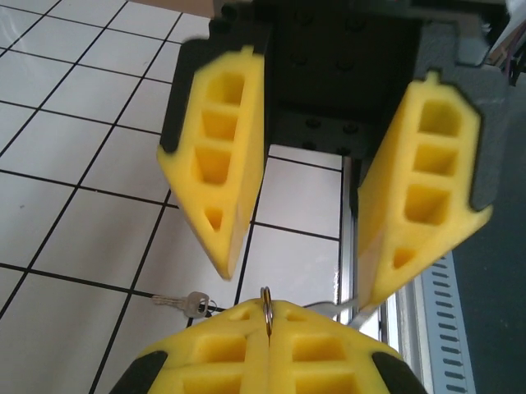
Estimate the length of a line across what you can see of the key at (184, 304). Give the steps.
Real span ≈ 4.7 cm
Opposite edges: (158, 304), (208, 304)
Apparent span = 208 − 158 = 50 px
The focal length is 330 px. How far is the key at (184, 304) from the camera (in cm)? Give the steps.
Distance = focal length × real span ÷ apparent span = 330 × 4.7 ÷ 50 = 31.0 cm
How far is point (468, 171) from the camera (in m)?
0.084
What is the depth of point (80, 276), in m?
0.308
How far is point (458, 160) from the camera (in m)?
0.085
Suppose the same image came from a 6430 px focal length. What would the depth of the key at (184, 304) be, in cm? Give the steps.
Distance = focal length × real span ÷ apparent span = 6430 × 4.7 ÷ 50 = 604.4 cm
